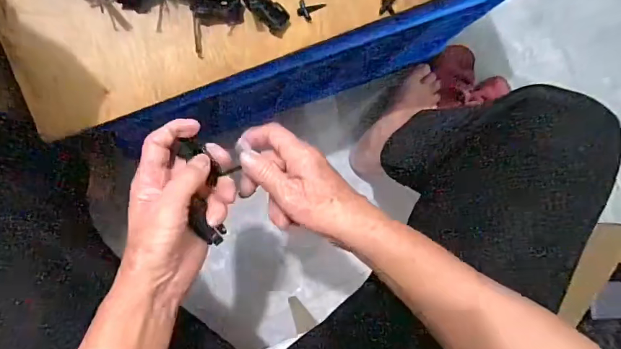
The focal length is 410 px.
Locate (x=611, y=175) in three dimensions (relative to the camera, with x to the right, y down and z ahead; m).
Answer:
(0.232, 0.001, 0.341)

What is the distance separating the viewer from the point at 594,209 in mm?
350

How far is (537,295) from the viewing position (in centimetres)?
37.7

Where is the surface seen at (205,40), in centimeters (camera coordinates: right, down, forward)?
(-10.4, -13.1, 40.1)

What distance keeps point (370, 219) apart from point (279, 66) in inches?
8.04

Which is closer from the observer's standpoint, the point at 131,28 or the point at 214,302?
the point at 131,28

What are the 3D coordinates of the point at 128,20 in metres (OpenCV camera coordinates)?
(-0.176, -0.148, 0.389)

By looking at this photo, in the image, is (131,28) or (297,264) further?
(297,264)

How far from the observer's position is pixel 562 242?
36.7cm

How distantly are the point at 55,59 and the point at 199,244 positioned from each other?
22.7 cm

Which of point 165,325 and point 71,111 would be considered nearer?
point 165,325

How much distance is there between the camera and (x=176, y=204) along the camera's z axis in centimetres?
29.8

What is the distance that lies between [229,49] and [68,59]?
0.152 meters

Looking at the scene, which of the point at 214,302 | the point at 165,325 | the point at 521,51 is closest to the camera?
the point at 165,325

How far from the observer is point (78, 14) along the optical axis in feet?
1.253

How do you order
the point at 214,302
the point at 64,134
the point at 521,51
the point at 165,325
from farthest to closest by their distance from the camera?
the point at 521,51 > the point at 214,302 > the point at 64,134 > the point at 165,325

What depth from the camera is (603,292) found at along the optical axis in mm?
545

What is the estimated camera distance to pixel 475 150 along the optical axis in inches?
17.87

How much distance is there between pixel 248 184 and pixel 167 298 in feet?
0.398

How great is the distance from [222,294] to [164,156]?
16.88 inches

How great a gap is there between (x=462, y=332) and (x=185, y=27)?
0.356 metres

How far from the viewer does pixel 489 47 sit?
87.3cm

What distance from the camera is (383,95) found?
28.73 inches
